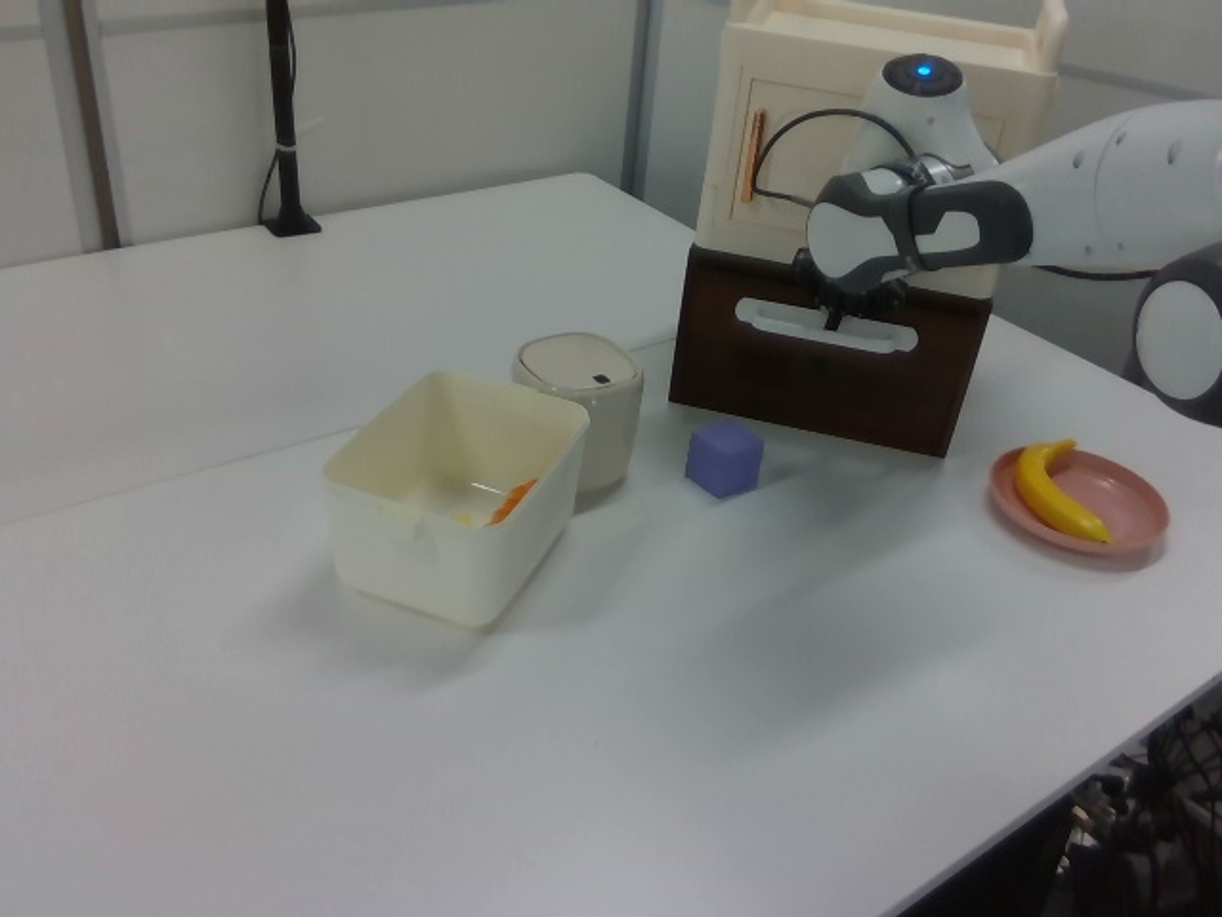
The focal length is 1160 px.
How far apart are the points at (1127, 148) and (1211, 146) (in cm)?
6.3
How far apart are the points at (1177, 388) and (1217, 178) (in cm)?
13.3
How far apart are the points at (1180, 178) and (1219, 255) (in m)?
0.080
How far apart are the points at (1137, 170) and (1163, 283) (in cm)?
10.5
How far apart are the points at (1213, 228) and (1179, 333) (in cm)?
9.9
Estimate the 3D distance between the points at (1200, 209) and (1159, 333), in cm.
9.8
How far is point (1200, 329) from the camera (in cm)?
63.3
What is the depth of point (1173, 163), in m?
0.709
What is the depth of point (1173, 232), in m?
0.722
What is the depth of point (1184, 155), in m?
0.703
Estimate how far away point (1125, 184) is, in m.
0.742
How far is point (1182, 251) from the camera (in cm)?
72.9
